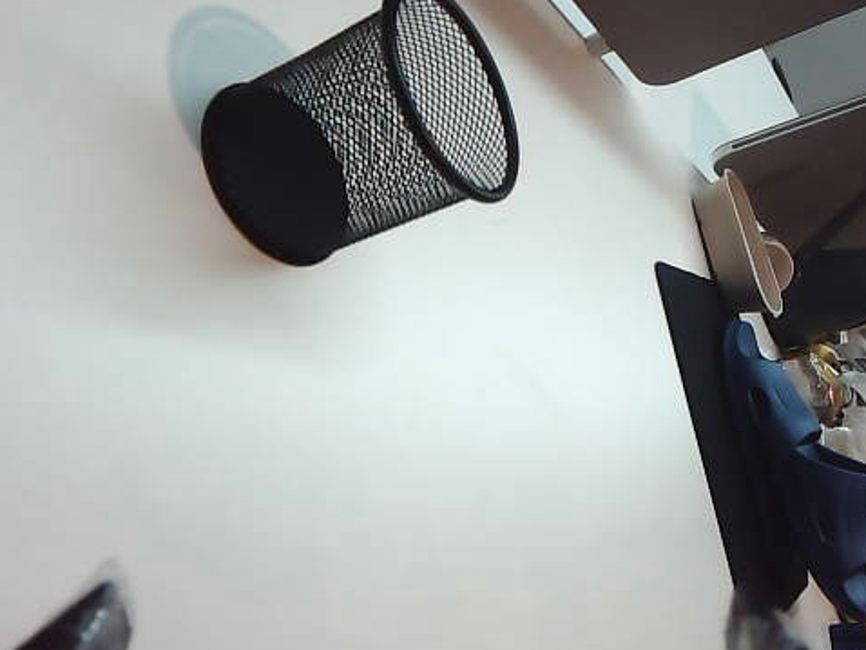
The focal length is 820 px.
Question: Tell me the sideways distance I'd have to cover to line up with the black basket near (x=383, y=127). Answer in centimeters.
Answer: 3.5 to the left

